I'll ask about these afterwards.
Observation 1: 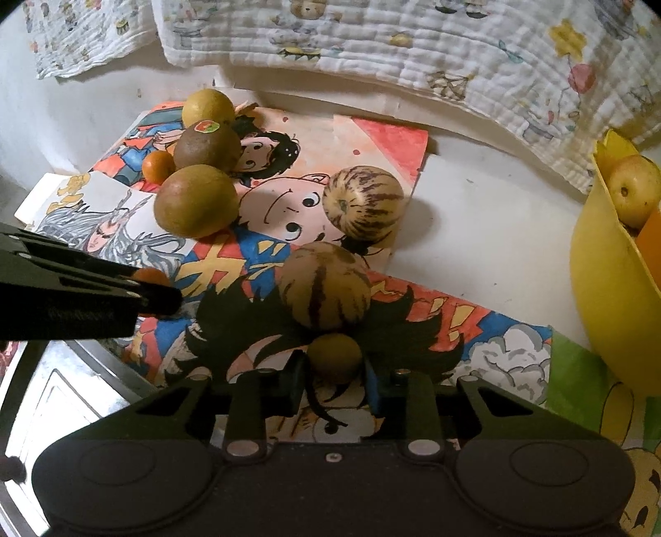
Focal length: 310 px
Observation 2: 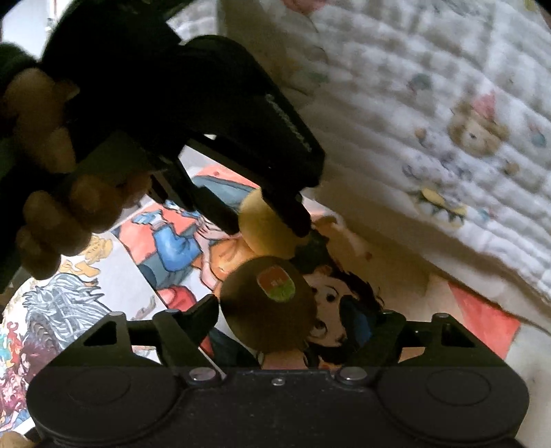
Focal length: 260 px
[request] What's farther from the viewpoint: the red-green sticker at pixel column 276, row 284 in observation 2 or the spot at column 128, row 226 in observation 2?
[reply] The spot at column 128, row 226 in observation 2
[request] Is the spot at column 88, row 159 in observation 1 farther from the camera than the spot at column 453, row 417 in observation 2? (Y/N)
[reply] Y
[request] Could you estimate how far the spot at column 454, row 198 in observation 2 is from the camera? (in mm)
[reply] 112 mm
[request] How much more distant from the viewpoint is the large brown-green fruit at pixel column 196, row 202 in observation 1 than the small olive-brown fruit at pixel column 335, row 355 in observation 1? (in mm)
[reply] 46 mm
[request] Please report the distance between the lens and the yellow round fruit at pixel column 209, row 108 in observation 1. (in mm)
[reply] 251 mm
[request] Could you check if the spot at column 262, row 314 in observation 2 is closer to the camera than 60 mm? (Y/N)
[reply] N
